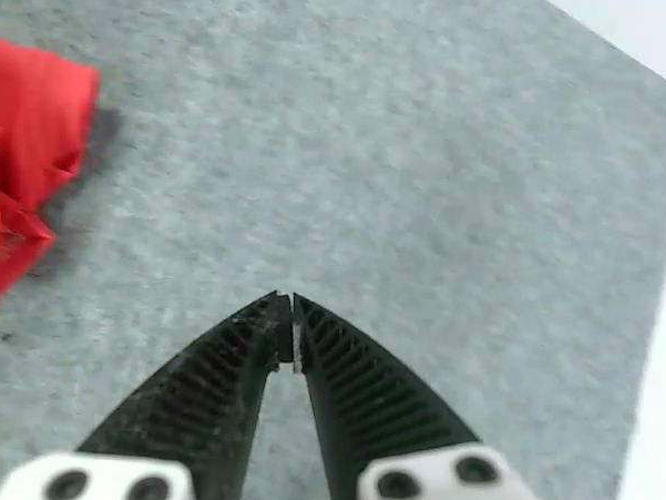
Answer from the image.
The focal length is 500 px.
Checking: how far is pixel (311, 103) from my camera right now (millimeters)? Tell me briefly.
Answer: Pixel (311, 103) has a depth from the camera of 315 millimeters.
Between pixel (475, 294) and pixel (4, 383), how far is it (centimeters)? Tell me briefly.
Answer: The Euclidean distance from pixel (4, 383) to pixel (475, 294) measures 28.9 centimeters.
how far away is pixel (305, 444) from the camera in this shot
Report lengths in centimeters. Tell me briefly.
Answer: Pixel (305, 444) is at a depth of 31.3 centimeters.
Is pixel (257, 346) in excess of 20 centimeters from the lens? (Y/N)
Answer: N.
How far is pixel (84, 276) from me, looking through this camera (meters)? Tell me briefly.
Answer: Relative to the camera, pixel (84, 276) sits at a depth of 0.272 meters.
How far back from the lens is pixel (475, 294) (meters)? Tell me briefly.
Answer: The depth of pixel (475, 294) is 0.355 meters.
